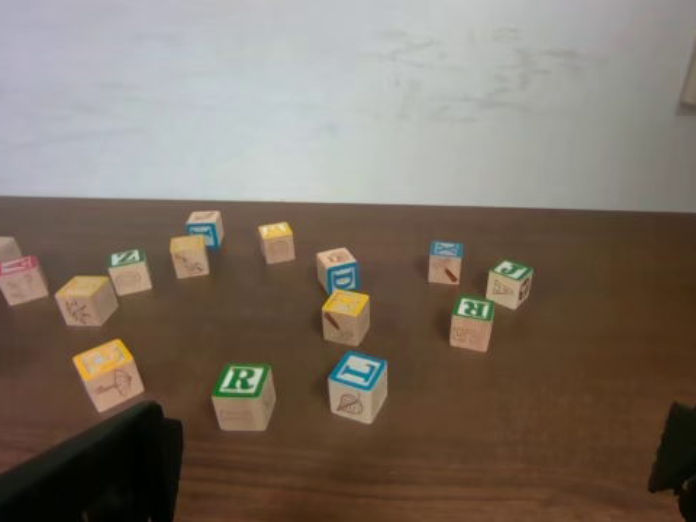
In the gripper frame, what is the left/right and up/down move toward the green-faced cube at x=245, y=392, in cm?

It's 9.6 centimeters to the left and 12.7 centimeters down.

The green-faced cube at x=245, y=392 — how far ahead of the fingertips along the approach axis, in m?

That'd be 0.160 meters.

